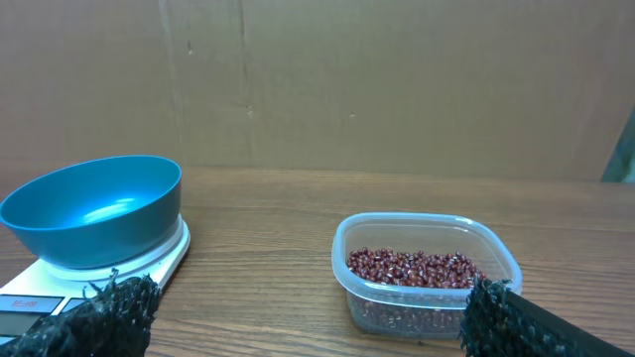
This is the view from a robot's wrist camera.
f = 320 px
Which sideways direction should the gripper take to line up with the bowl at pixel <93, 212>?
Left.
Gripper fingertips to the scale at pixel <43, 293>, straight line: more than 60 cm? Answer yes or no.
No.
